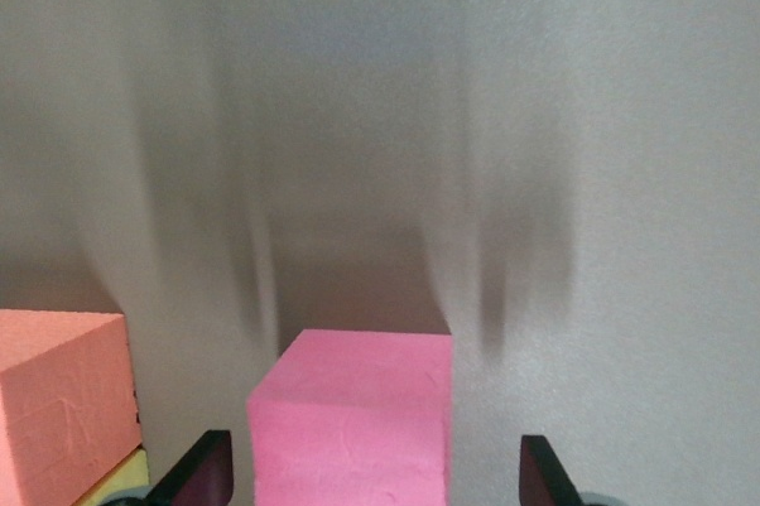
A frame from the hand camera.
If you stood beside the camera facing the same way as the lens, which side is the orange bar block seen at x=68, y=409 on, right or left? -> left
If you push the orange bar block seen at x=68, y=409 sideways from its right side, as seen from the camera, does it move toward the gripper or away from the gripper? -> away from the gripper
